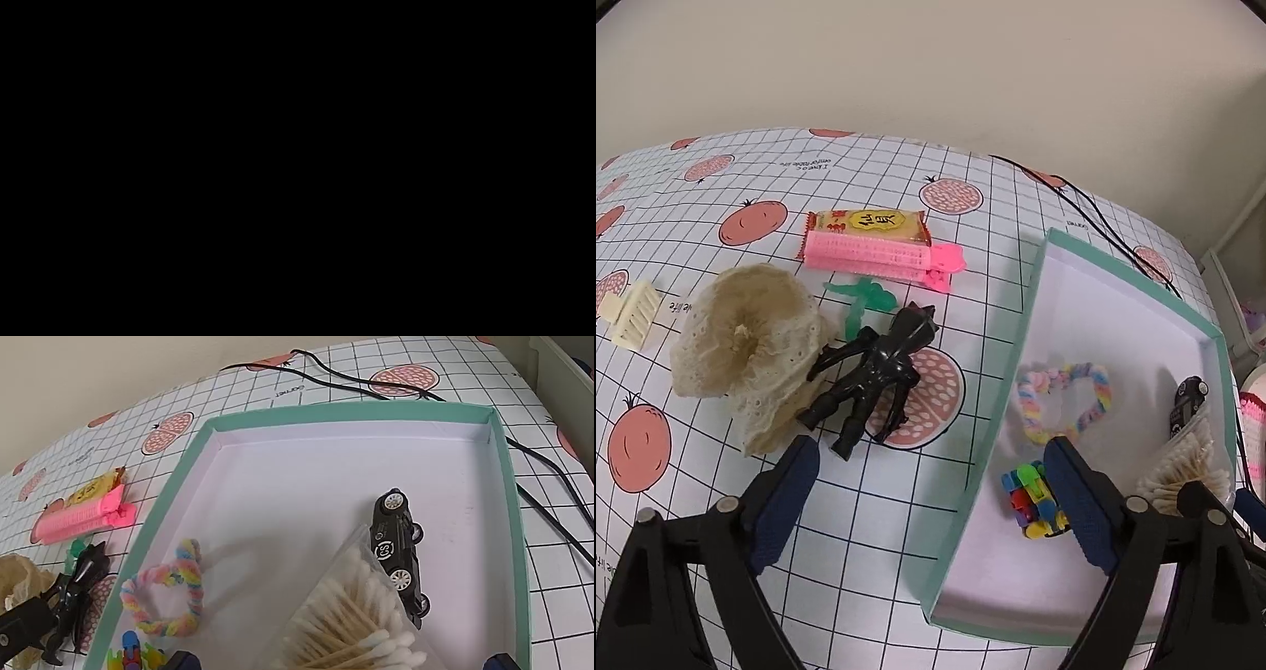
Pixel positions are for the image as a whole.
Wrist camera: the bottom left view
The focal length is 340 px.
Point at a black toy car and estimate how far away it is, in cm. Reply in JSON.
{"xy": [398, 546], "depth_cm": 15.7}
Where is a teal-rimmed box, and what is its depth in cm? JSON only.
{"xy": [511, 518], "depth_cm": 16.5}
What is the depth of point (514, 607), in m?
0.147
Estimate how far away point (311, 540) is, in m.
0.206
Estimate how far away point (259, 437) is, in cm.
26.7
